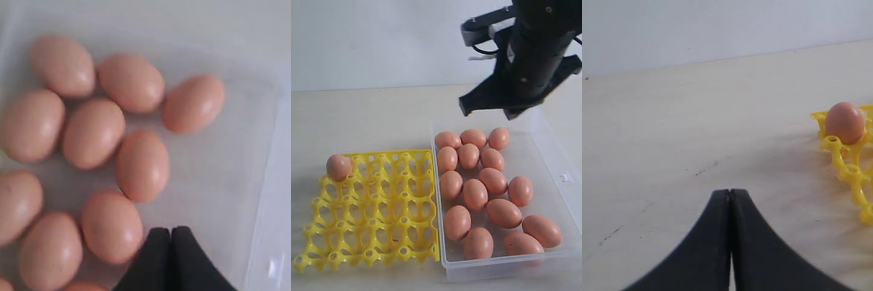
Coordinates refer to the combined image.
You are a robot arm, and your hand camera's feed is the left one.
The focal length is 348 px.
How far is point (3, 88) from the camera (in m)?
0.281
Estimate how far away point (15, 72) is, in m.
0.288
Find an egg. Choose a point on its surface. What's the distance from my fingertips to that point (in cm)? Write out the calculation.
Where the fingertips would meet: at (169, 253), depth: about 12.0 cm
Egg: at (111, 226), depth: about 23.7 cm
Forward = object depth - fingertip depth = 23.7 - 12.0 = 11.7 cm
Right of the fingertips: about -3.8 cm
Down from the fingertips: about 1.5 cm
Total distance = sqrt(forward^2 + right^2 + down^2) = sqrt(11.7^2 + (-3.8)^2 + 1.5^2) = 12.4 cm
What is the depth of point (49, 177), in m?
0.282
